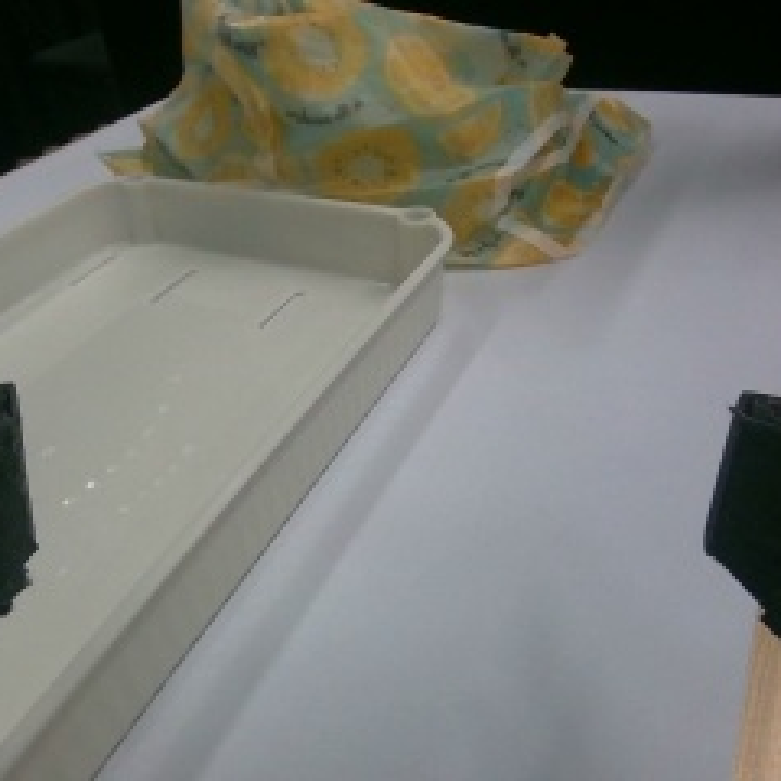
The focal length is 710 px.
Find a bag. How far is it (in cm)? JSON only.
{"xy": [395, 99], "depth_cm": 31.3}
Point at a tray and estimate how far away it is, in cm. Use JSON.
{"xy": [330, 375], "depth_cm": 22.6}
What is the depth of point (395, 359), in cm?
27.3
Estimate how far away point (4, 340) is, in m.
0.34
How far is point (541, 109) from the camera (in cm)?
32.4
